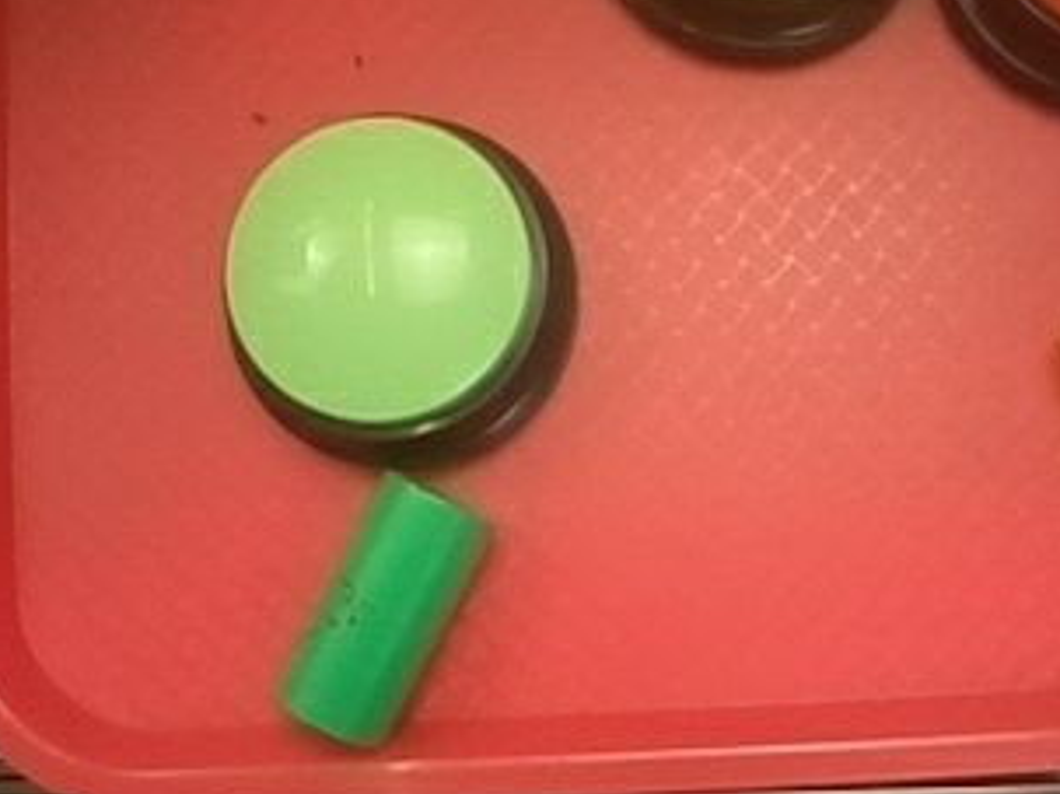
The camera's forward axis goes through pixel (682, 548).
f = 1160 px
x, y, z in cm of the cylinder relative to the camera (x right, y down, z forward)?

-7.0, 1.4, 26.9

Determine the vector, in cm, from the camera's origin to the green button, with components along x right, y down, z forward.

-6.6, -6.3, 26.5

